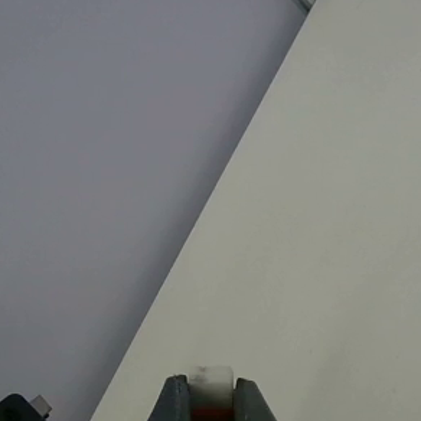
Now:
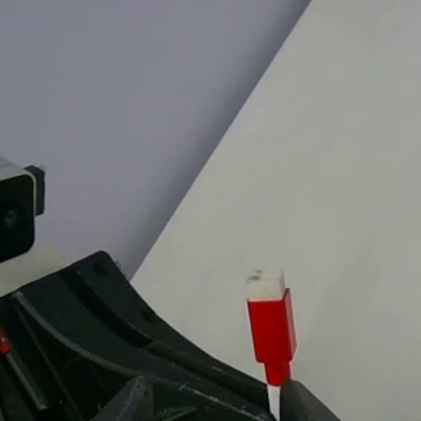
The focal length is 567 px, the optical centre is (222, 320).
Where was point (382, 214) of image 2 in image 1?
[380, 273]
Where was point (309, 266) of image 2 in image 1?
[306, 332]
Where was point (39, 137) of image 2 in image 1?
[24, 210]
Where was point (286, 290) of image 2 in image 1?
moved
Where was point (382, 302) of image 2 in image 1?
[384, 376]
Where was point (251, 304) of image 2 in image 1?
moved
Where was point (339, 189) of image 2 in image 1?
[334, 244]
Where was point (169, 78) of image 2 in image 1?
[155, 132]
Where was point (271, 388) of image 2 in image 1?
moved
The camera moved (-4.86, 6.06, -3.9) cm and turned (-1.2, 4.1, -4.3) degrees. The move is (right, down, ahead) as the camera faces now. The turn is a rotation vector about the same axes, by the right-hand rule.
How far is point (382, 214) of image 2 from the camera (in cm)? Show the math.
Same point in image 1: (380, 273)
Lens distortion: small
Without the rotation = (380, 273) rotated by (1.2, -4.1, 4.3) degrees = (341, 272)
Parallax in y = 272 - 214 = 58 px
Pixels from centre = 272 - 320 = -48 px
Depth = (focal length × move down - pixels from centre × move ahead) / parallax = (567 × 6.06 - (-48) × (-3.9)) / 58 = (3436.02 - 187.2) / 58 = 3248.82 / 58 = 56.0 cm
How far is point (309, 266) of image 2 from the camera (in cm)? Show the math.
Same point in image 1: (306, 332)
Lens distortion: small
Without the rotation = (306, 332) rotated by (1.2, -4.1, 4.3) degrees = (264, 325)
Parallax in y = 325 - 266 = 59 px
Pixels from centre = 325 - 320 = 5 px
Depth = (focal length × move down - pixels from centre × move ahead) / parallax = (567 × 6.06 - 5 × (-3.9)) / 59 = (3436.02 - (-19.5)) / 59 = 3455.52 / 59 = 58.6 cm
